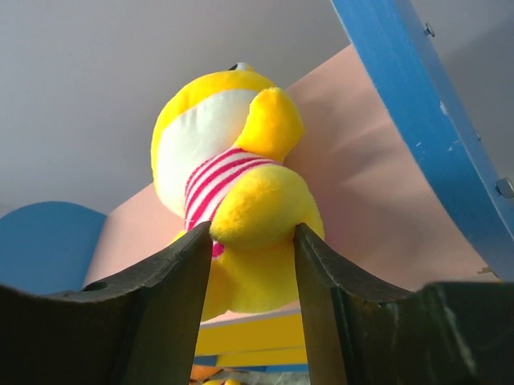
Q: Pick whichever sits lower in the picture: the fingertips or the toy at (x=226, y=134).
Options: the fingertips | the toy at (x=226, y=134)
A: the fingertips
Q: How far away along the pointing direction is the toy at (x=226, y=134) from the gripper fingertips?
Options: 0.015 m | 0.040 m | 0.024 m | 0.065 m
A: 0.065 m
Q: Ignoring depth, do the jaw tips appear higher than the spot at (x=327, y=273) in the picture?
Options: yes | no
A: yes
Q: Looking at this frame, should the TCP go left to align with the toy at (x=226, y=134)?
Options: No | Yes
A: Yes
